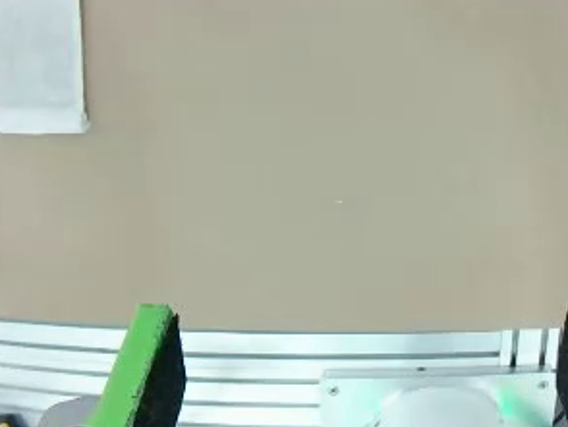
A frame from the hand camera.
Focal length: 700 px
### Which sits in front relative to the camera, point 22,400 or point 395,290?
point 395,290

### Depth to point 217,153, please. Answer in m.
0.489 metres

### Q: distance between point 176,157 and point 217,153? Answer in m.
0.030 metres

### How distant is point 443,364 from point 49,261? Answer in m.
0.386 metres

### distance from camera to point 279,275? Answer in m.
0.514 metres

### What's farther from the viewpoint: point 176,157 or point 443,364?
point 443,364

